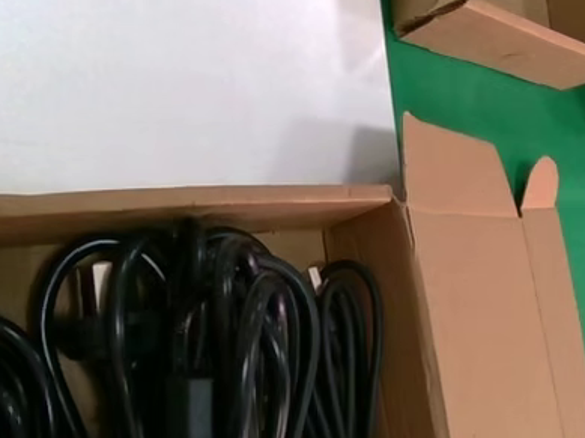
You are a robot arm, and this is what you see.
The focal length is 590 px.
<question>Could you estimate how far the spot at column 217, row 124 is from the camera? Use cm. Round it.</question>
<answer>approx. 26 cm</answer>
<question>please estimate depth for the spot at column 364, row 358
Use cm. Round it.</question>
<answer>approx. 25 cm</answer>
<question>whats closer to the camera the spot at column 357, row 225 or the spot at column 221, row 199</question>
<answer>the spot at column 221, row 199</answer>
